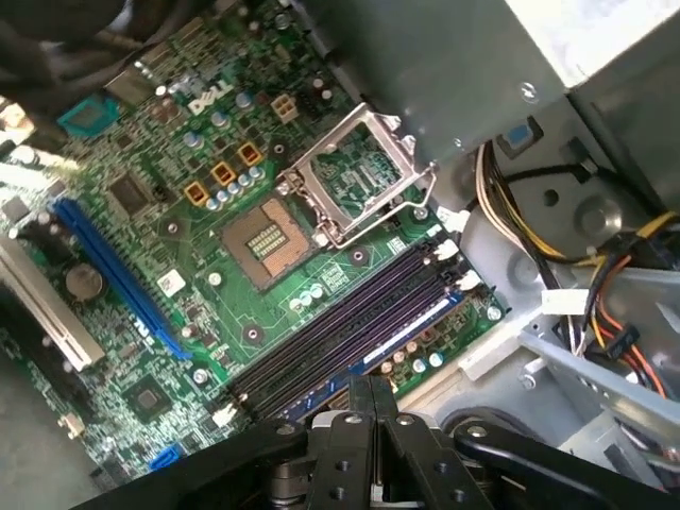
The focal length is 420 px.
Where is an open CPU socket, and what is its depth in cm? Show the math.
Location: (268, 240)
Endpoints: (245, 212), (289, 271)
Span in pixels = √((289 − 245)² + (271 − 212)²) = 74 px
Physical span ≈ 4.1 cm
Depth = focal length × physical span ÷ span in pixels = 420 × 4.1 ÷ 74 = 23.3 cm
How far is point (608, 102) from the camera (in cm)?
22.7
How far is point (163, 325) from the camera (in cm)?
23.4
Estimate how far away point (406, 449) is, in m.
0.097
